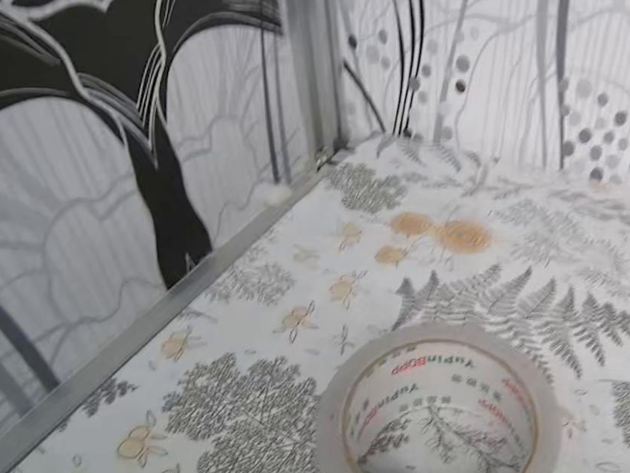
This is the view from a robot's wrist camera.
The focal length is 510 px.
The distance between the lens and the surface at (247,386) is 11.2 inches.
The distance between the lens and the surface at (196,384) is 11.5 inches.
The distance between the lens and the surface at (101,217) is 14.2 inches.
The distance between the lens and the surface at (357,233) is 15.0 inches.
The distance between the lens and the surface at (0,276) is 12.6 inches.
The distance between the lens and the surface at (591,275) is 12.4 inches.
